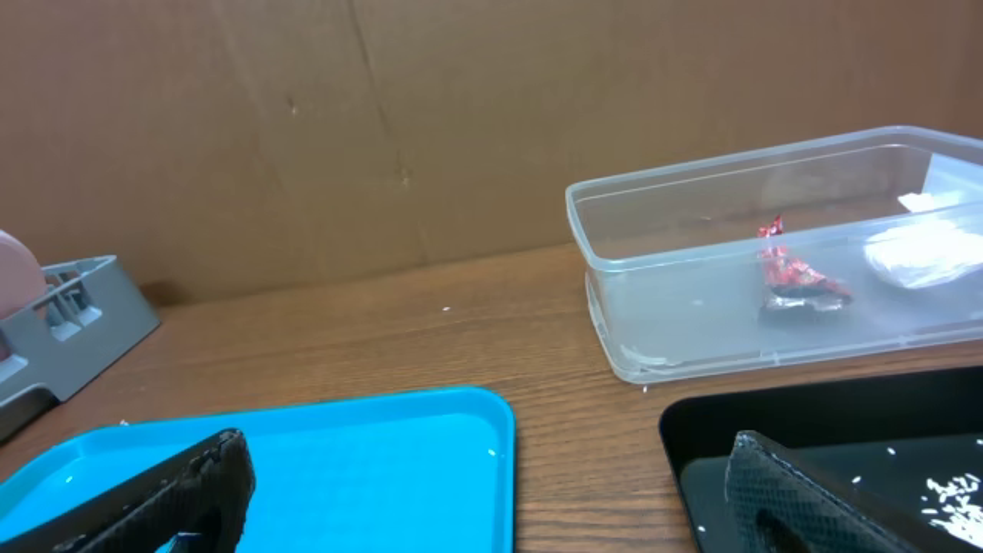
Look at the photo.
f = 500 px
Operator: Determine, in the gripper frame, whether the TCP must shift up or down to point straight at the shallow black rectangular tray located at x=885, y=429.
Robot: down
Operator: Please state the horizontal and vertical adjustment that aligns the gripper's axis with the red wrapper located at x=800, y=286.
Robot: right by 8.3 inches; down by 3.0 inches
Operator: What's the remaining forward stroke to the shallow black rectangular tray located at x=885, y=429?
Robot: approximately 5.9 inches
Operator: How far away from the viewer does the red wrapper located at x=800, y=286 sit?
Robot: approximately 13.2 inches
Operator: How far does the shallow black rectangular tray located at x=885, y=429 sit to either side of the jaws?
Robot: right by 8.9 inches
